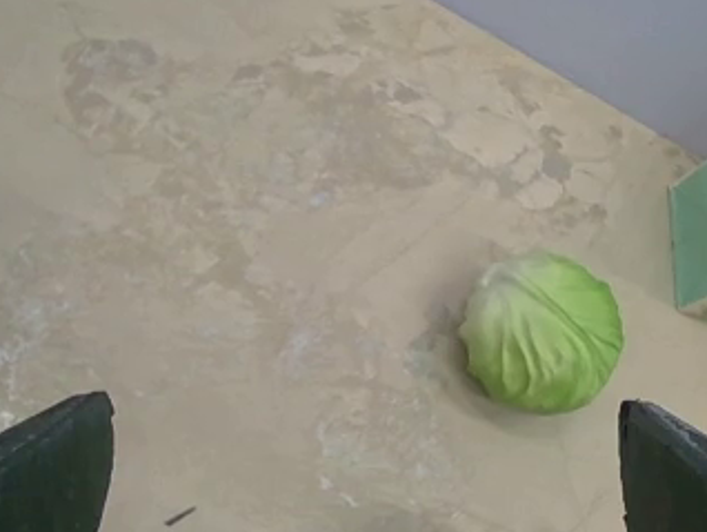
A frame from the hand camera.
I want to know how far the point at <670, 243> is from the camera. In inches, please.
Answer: 26.0 in or so.
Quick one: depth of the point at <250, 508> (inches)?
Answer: I'd say 18.6 in.
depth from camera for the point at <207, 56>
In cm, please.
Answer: I'd say 57.4 cm.
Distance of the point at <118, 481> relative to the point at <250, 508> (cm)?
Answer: roughly 7.0 cm
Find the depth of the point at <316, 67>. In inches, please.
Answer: It's roughly 23.7 in from the lens.
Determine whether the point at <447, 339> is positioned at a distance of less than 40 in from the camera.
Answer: yes
